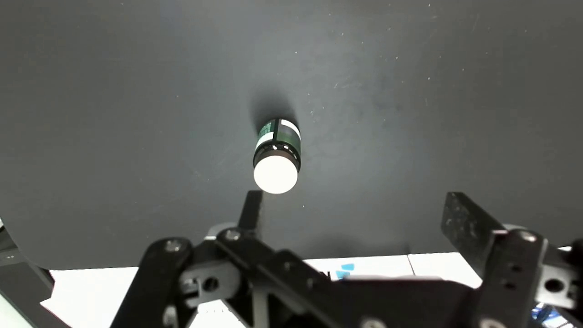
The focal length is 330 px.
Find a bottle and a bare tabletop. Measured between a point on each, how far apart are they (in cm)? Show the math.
Bottle: pixel (288, 137), depth ≈ 44.9 cm
Bare tabletop: pixel (136, 114), depth ≈ 49.9 cm
Gap across the image ≈ 23.1 cm
Depth gap = 49.9 − 44.9 = 5.0 cm
Total distance = √(gap across the image² + depth gap²) = √(23.1² + 5.0²) = 23.6 cm
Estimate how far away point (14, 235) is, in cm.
62.7
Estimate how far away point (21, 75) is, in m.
0.469
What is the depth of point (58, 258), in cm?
65.7
